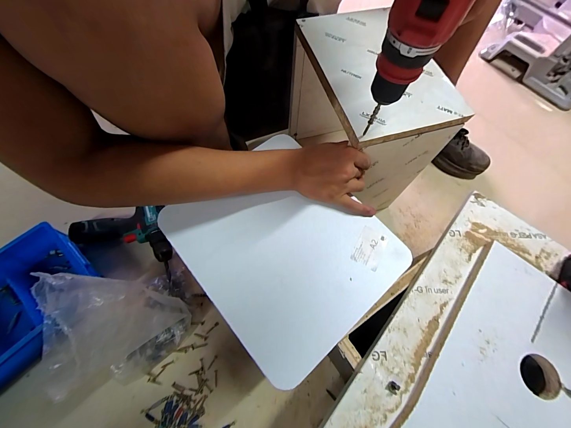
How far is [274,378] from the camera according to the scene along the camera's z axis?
30.2cm

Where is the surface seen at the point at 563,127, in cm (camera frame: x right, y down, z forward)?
(89.9, -28.0, 81.4)

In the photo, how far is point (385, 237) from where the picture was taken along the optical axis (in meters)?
0.380

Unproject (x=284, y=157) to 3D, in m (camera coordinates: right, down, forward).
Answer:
(-0.002, -0.080, 0.358)

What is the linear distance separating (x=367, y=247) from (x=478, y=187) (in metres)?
0.556

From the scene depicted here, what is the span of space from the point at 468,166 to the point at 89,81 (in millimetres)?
815

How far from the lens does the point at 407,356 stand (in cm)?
33.9

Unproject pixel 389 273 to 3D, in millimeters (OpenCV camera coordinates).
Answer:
(147, 84, 358)

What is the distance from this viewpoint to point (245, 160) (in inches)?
13.20

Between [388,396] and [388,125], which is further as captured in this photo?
[388,125]

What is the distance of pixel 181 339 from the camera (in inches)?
20.03

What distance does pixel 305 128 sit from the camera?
2.377 ft

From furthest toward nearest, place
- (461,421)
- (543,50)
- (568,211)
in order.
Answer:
(543,50)
(568,211)
(461,421)

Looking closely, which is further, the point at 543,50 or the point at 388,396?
the point at 543,50

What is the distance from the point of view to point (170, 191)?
28.3cm

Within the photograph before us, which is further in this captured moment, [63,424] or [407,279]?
[63,424]

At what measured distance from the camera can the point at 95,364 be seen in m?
0.367

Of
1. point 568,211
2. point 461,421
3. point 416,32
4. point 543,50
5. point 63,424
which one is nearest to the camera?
point 416,32

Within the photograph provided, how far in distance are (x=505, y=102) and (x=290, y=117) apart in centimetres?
75.7

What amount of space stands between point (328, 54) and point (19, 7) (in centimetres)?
40.7

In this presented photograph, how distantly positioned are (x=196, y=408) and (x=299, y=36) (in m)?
0.718

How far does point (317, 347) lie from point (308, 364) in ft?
0.071

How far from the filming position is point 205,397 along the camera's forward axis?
1.575 feet
